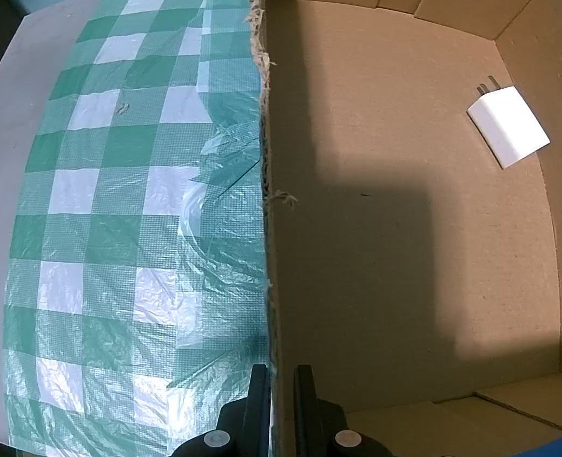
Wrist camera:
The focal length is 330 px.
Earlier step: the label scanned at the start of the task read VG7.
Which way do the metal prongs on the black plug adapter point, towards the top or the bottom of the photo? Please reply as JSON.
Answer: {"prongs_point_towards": "top", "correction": "the plug adapter is white, not black"}
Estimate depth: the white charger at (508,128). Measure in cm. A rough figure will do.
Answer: 18 centimeters
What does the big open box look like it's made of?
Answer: It looks like it's made of corrugated cardboard.
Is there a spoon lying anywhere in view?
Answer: No, there is no spoon in view.
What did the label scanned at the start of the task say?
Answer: The label scanned at the start read VG7.
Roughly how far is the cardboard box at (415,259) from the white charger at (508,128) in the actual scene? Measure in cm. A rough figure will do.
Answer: 12 centimeters
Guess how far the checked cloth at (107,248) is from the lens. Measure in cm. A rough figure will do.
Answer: 17 centimeters
